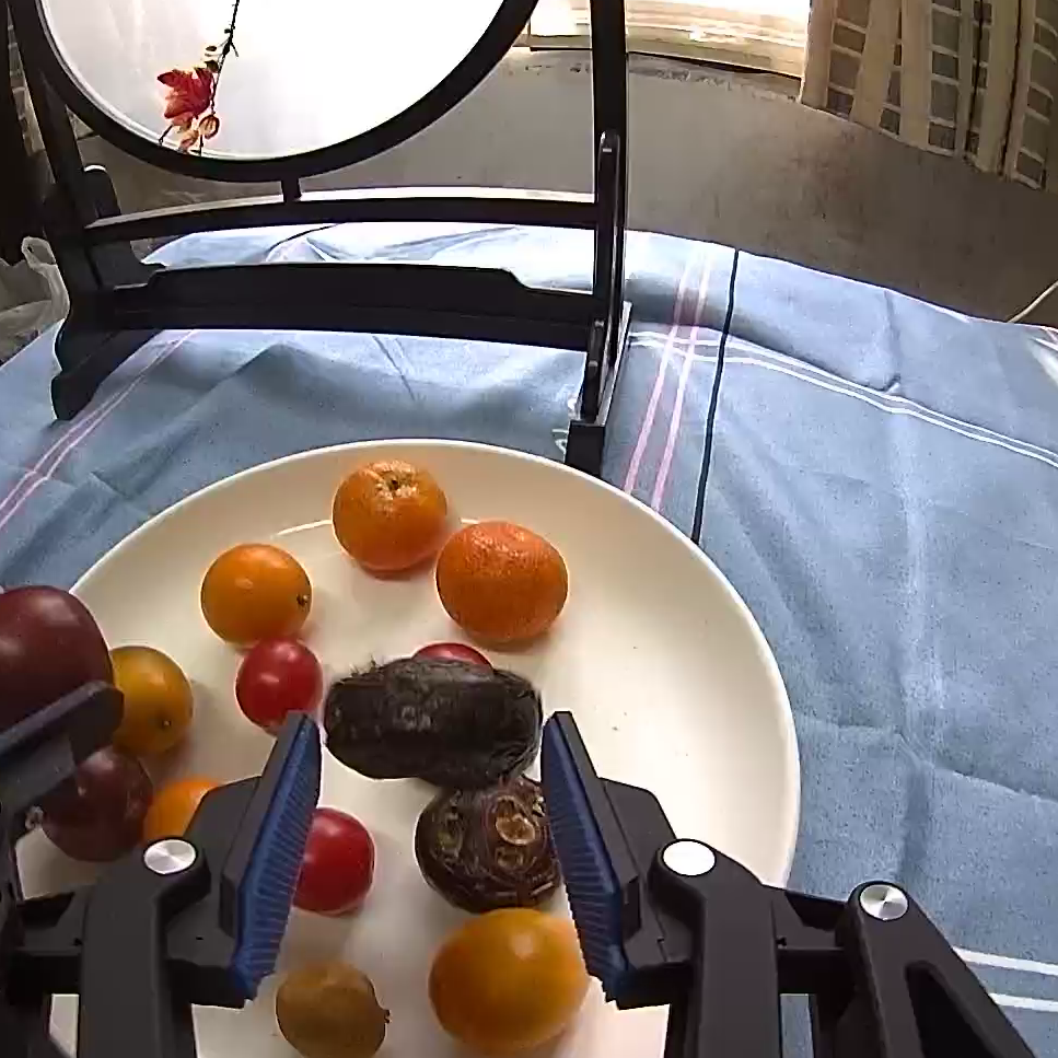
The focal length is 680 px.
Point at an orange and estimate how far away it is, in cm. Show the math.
Pixel: (503, 578)
Endpoints: (441, 553), (560, 613)
Size in the image = sqrt((560 - 441)**2 + (613 - 553)**2) = 133 px
Real size ~ 4.4 cm
Distance from the camera = focal length * real size / size in the image = 680 * 4.4 / 133 = 22.5 cm
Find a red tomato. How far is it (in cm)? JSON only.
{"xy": [333, 884], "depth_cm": 16.0}
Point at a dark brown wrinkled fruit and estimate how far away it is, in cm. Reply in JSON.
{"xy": [485, 855], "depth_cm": 15.9}
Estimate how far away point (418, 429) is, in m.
0.34
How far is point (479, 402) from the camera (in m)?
0.35
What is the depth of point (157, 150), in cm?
30.5
